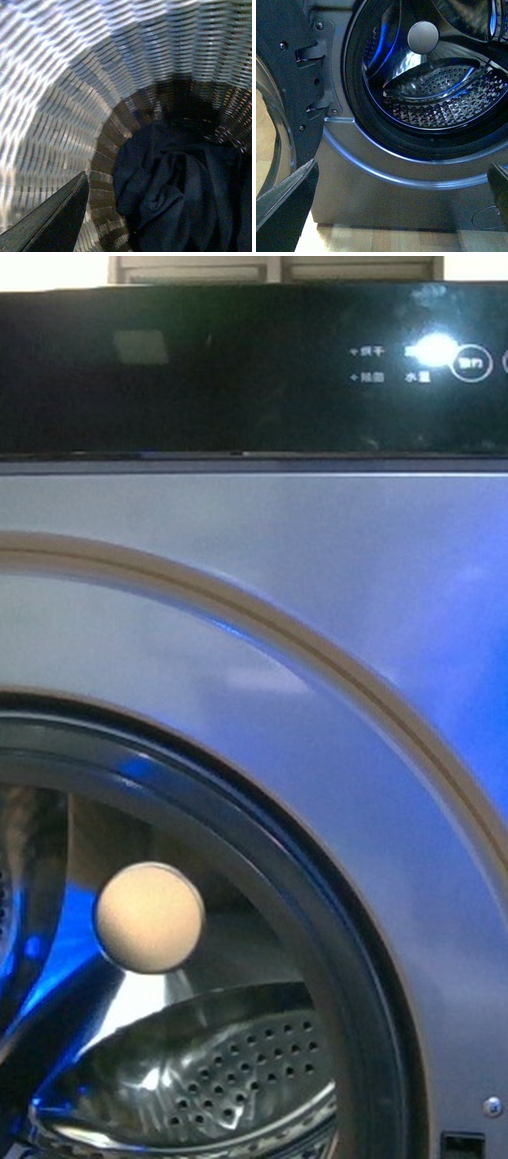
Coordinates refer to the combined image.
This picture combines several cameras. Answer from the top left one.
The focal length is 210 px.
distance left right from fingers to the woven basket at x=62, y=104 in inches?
left 4.9 inches
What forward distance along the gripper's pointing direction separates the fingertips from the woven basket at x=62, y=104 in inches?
approx. 6.8 inches
